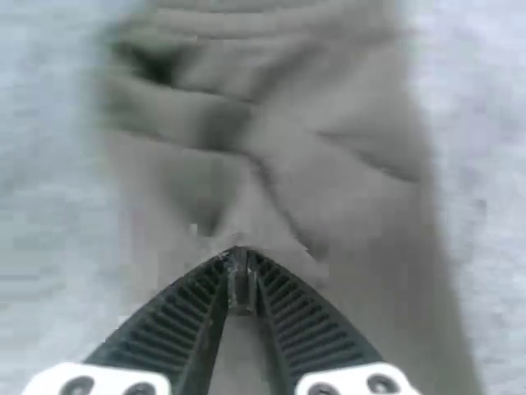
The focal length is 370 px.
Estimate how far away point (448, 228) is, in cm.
15.6
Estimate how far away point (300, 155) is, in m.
0.136
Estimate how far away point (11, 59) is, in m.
0.126
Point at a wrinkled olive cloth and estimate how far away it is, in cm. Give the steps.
Position in the image: (261, 127)
Edge pixels: (123, 225), (432, 181)
Size in pixels = √((432 − 123)² + (225 − 181)²) = 312 px
Actual size ≈ 12.1 cm
Depth = focal length × actual size ÷ size in pixels = 370 × 12.1 ÷ 312 = 14.3 cm
